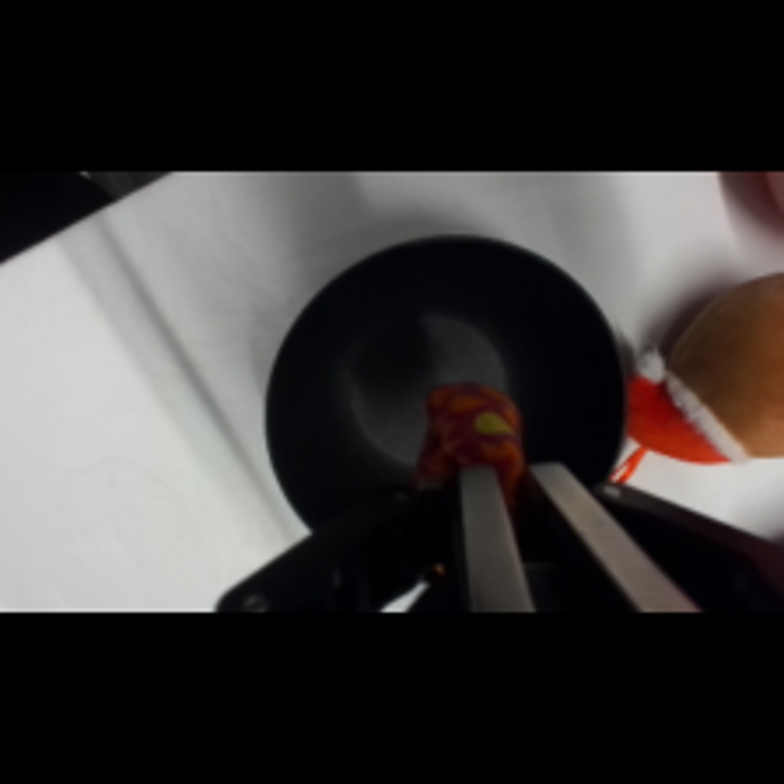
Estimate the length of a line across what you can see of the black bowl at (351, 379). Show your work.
Real size ≈ 16.2 cm
Edges: (269, 399), (615, 346)
Apparent size = √((615 − 269)² + (399 − 346)²) = 350 px
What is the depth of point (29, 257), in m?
0.229
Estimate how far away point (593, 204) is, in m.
0.240
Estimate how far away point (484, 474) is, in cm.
10.9
